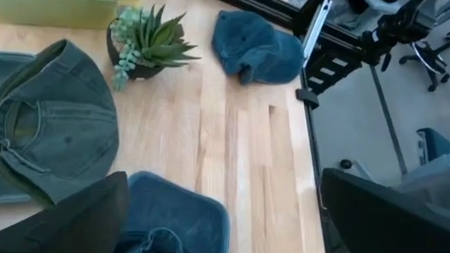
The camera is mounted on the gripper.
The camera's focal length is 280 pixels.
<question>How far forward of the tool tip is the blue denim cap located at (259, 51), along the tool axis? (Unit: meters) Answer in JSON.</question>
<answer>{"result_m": 0.437}</answer>
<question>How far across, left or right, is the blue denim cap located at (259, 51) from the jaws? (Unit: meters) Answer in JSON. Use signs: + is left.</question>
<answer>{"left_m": -0.106}</answer>
